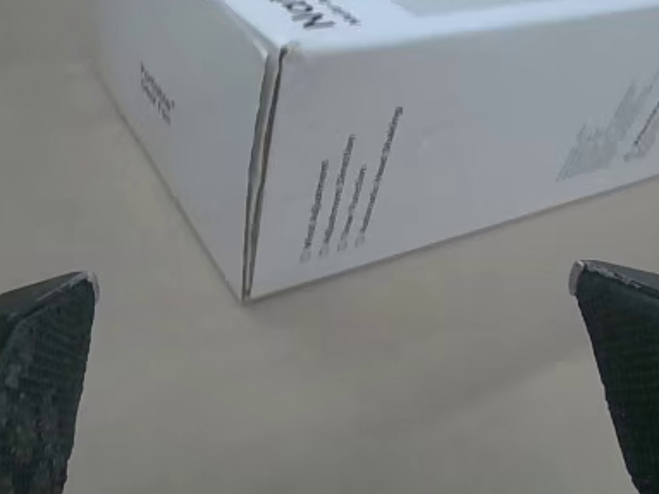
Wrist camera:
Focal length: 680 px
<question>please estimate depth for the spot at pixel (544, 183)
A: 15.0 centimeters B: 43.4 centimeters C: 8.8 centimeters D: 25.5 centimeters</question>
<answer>D</answer>
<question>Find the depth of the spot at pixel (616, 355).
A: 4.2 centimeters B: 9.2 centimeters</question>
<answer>B</answer>
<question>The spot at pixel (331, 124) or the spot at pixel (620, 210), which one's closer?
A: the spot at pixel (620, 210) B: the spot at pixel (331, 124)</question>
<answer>B</answer>
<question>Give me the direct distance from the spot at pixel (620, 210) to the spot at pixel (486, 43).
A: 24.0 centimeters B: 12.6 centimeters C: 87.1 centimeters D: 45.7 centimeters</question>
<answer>B</answer>
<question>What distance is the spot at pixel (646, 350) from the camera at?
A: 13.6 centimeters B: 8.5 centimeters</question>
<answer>B</answer>
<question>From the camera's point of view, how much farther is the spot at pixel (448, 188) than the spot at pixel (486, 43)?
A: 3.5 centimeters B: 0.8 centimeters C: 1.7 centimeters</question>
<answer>A</answer>
